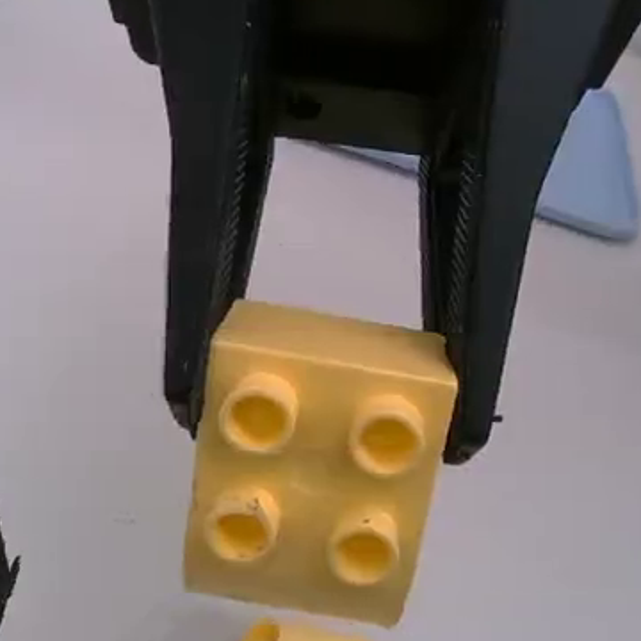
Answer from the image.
What would it take, sideways and vertically, for the arm to point at the yellow block located at x=326, y=421?
Answer:
0.2 cm left and 1.9 cm up
